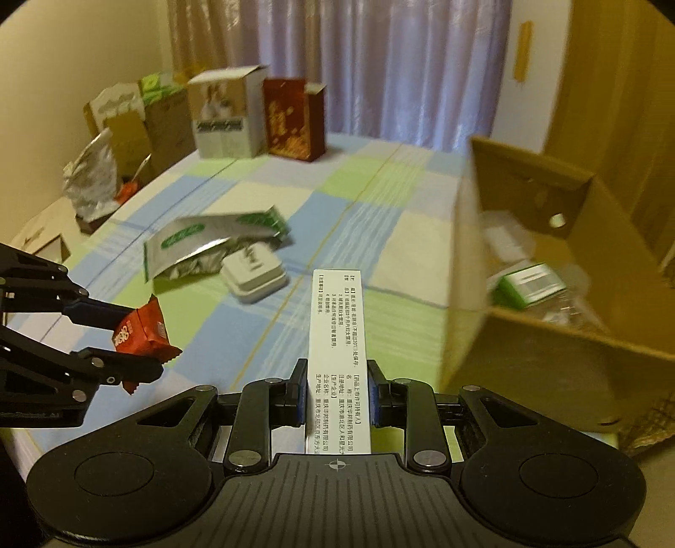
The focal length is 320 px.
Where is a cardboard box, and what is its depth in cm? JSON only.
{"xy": [527, 358], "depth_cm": 17.1}
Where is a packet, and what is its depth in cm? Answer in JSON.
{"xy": [144, 331], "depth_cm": 16.3}
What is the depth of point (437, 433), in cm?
6.6
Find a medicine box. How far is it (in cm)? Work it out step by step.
Position in the image: (338, 329)
Endpoints: (308, 361), (366, 361)
Apparent span = 366 - 308 = 58 px
Real span ~ 2.4 cm
Distance from the camera = focal length * real span / apparent span = 320 * 2.4 / 58 = 13.2 cm
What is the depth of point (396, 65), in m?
1.17
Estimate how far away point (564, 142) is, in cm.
49.0
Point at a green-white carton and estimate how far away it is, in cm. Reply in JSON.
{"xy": [527, 287], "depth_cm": 18.6}
